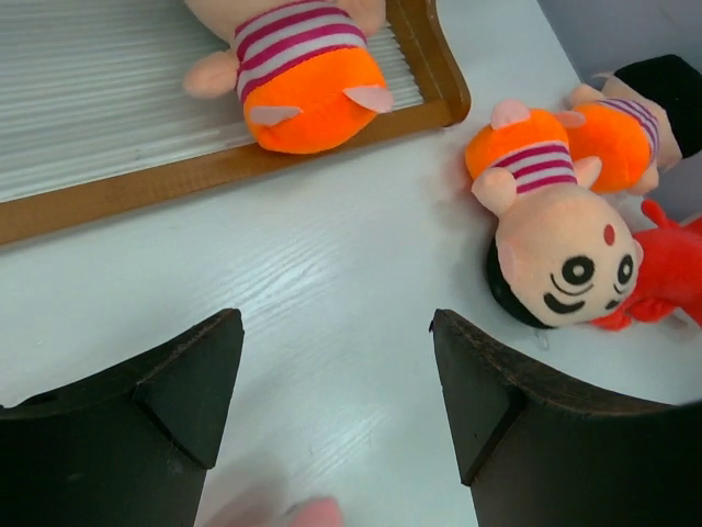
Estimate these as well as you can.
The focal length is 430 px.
Is it true that the red shark @ (669, 284) is closer to the camera than the orange-footed doll @ (305, 77)? Answer: No
A crop window is centered on the red shark @ (669, 284). To re-center it on the orange-footed doll @ (305, 77), which way should it slide, left or right? Answer: Left
A robot must accept the correct claim about distance to the camera. Which does it accept: the red shark @ (669, 284) is nearer or the orange-footed doll @ (305, 77) is nearer? Answer: The orange-footed doll is nearer
Tap the red shark @ (669, 284) on its left side, camera view. Does the red shark @ (669, 284) end up closer or farther, relative to the orange-footed doll @ (305, 77)? Answer: Farther
